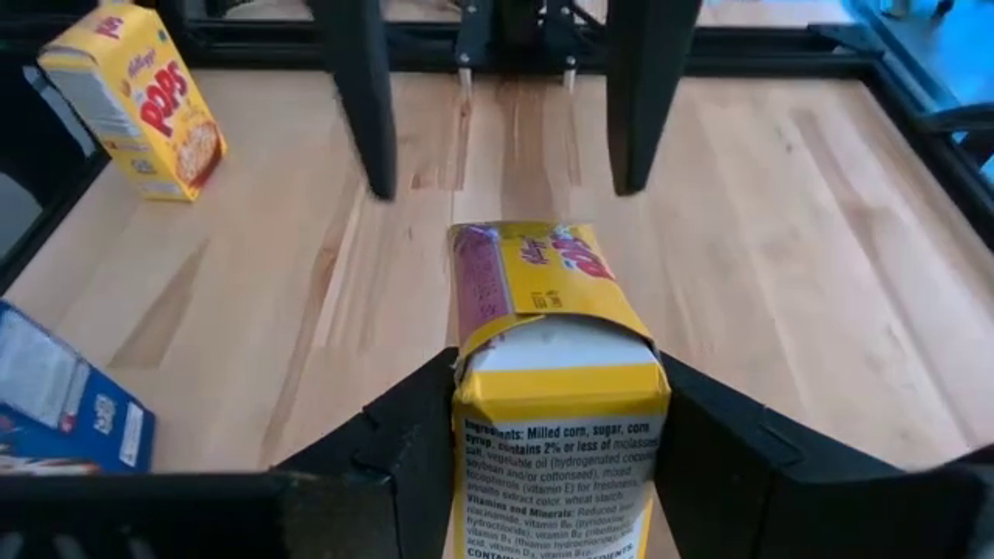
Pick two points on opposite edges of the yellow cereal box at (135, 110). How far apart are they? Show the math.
Real span ≈ 8.2 cm
Opposite edges: (100, 138), (188, 70)
Span in pixels = √((188 − 100)² + (138 − 70)²) = 111 px
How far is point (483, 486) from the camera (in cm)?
8.6
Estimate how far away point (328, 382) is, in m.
0.314
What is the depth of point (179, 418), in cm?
29.9
